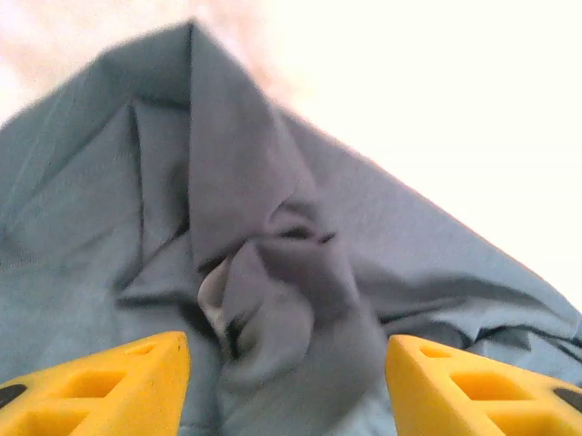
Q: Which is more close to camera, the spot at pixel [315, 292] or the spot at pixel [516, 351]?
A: The spot at pixel [315, 292]
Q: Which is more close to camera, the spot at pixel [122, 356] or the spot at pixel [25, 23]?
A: The spot at pixel [122, 356]
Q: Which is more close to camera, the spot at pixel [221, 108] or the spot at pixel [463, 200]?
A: The spot at pixel [221, 108]
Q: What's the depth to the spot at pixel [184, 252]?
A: 0.144 m
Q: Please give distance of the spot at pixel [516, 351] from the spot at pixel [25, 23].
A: 0.296 m
